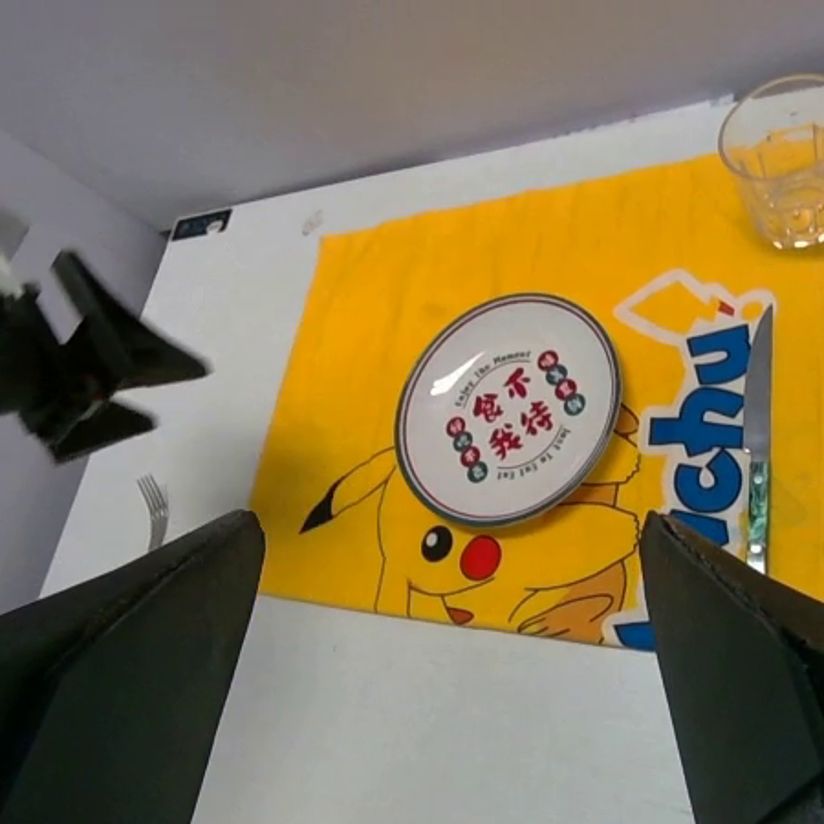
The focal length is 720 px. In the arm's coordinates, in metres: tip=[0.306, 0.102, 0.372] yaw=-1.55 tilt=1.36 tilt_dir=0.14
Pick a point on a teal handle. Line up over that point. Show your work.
Teal handle: at (758, 471)
Where the gripper would land: (752, 698)
Error right in the image ≈ 0.026 m
Error up in the image ≈ 0.141 m
Image right, in the arm's axes = (cos(yaw), sin(yaw)) = (cos(-1.55), sin(-1.55)) = (0.021, -1.000)
Image up, in the arm's axes = (-sin(yaw), cos(yaw)) = (1.000, 0.021)
Move = error right * image right + error up * image up = 0.026 * (0.021, -1.000) + 0.141 * (1.000, 0.021) = (0.142, -0.023) m
Target = tip + move = (0.306, 0.102) + (0.142, -0.023) = (0.448, 0.079) m
Distance to move = sqrt(0.142^2 + (-0.023)^2) = 0.144 m
Lined up to begin with (within 0.02 m)? 0.144 >= 0.02, so no
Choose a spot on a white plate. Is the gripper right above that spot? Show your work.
White plate: at (509, 401)
Where the gripper would land: (752, 698)
Error right in the image ≈ -0.155 m
Error up in the image ≈ 0.238 m
Image right, in the arm's axes = (cos(yaw), sin(yaw)) = (cos(-1.55), sin(-1.55)) = (0.021, -1.000)
Image up, in the arm's axes = (-sin(yaw), cos(yaw)) = (1.000, 0.021)
Move = error right * image right + error up * image up = -0.155 * (0.021, -1.000) + 0.238 * (1.000, 0.021) = (0.235, 0.160) m
Target = tip + move = (0.306, 0.102) + (0.235, 0.160) = (0.541, 0.262) m
Distance to move = sqrt(0.235^2 + 0.160^2) = 0.284 m
Lined up (within 0.02 m)? 0.284 >= 0.02, so no
